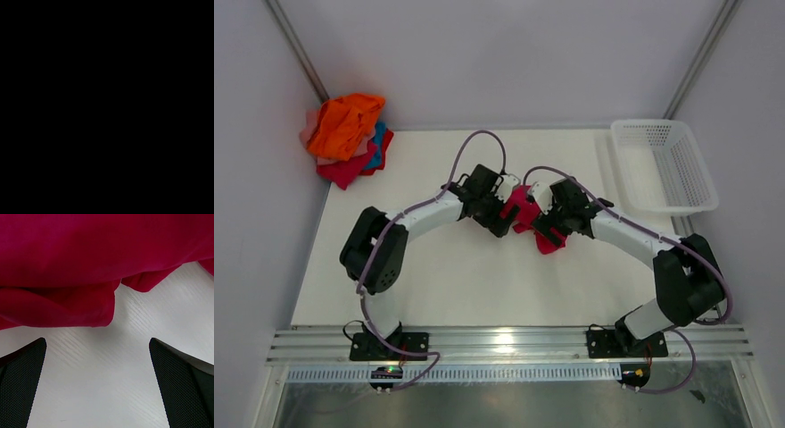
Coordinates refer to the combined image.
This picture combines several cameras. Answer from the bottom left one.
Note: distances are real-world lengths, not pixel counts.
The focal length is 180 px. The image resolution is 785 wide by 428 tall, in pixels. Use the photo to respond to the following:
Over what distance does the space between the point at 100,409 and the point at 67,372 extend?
2.71 inches

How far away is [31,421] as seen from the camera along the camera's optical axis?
0.215m

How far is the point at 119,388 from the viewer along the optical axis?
8.51 inches

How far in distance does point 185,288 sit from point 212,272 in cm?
2.8

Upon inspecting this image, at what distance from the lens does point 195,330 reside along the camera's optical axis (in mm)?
205

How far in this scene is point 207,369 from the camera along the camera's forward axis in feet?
0.277

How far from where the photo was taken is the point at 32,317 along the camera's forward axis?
12.1 centimetres

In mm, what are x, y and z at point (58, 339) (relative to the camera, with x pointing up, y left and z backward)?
(-20, 53, -188)

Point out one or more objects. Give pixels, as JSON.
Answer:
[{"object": "shirt", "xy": [92, 258]}]

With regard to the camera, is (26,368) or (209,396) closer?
(209,396)

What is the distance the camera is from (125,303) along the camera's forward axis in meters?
0.185

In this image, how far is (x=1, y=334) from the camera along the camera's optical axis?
0.179m

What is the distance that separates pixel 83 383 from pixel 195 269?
0.583 ft

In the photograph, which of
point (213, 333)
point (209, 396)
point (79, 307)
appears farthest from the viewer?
point (213, 333)

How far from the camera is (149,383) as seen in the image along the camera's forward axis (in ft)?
0.718

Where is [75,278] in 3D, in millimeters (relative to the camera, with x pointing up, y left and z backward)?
(30, 22, -126)

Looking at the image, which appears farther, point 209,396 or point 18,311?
point 18,311

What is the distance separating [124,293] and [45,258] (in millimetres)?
90
